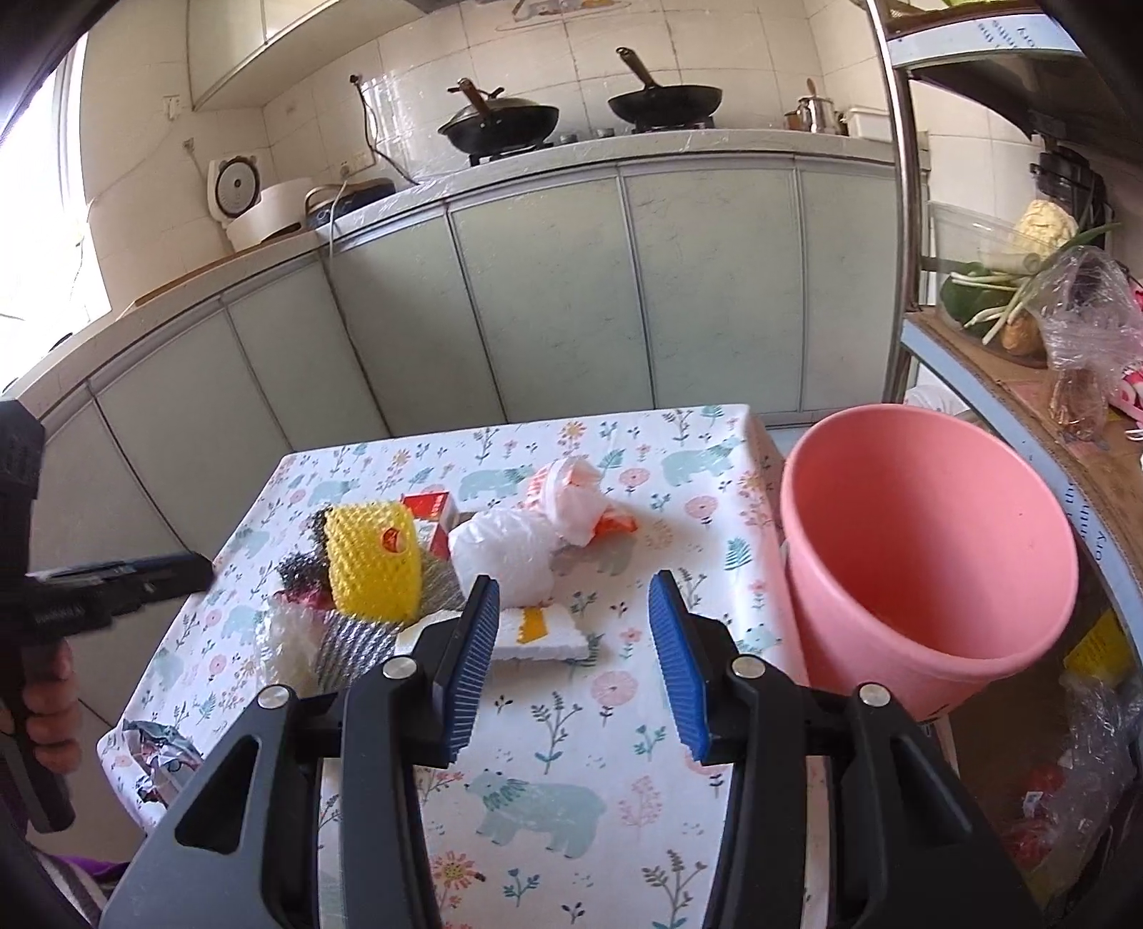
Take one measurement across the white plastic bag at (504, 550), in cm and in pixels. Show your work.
Physical size ≈ 5.5 cm
Edge pixels: (504, 507), (504, 607)
Size in pixels = 607 - 507 = 100 px
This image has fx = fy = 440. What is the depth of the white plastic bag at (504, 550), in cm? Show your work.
Distance = focal length * physical size / size in pixels = 440 * 5.5 / 100 = 24.2 cm
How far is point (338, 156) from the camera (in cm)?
117.9
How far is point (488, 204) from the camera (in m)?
0.840
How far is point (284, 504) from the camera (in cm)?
40.6
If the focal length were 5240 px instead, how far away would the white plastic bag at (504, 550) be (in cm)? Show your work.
Distance = focal length * physical size / size in pixels = 5240 * 5.5 / 100 = 288.2 cm
